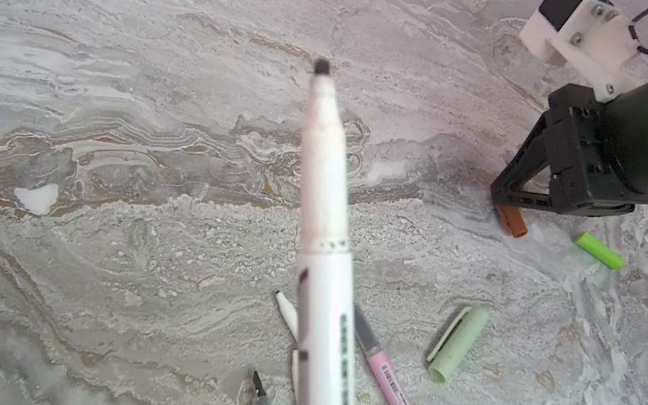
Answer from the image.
Operator: How far away from the viewer does point (358, 222) sit, in centimeters? Return JSON.
Robot: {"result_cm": 31.4}
Operator: How far is point (435, 255) located from point (372, 267), in centimeters? Return JSON.
Robot: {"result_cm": 5.2}
Operator: If you measured straight from point (638, 252) to point (358, 222) with a ruler, what would you get, in centimeters? Return JSON.
Robot: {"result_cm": 26.4}
Operator: Pick the nearer of point (500, 129) and point (435, 255). Return JSON.
Robot: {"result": "point (435, 255)"}
Operator: How far from the camera would you say point (638, 252) is, in centimeters? Return JSON.
Robot: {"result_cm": 39.0}
Operator: Let me know the depth of point (273, 233). (Unit: centimeters) Return JSON.
Robot: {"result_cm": 29.2}
Operator: Find the distance between point (372, 267) and the camera. (Unit: centimeters) Return JSON.
Robot: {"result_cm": 30.3}
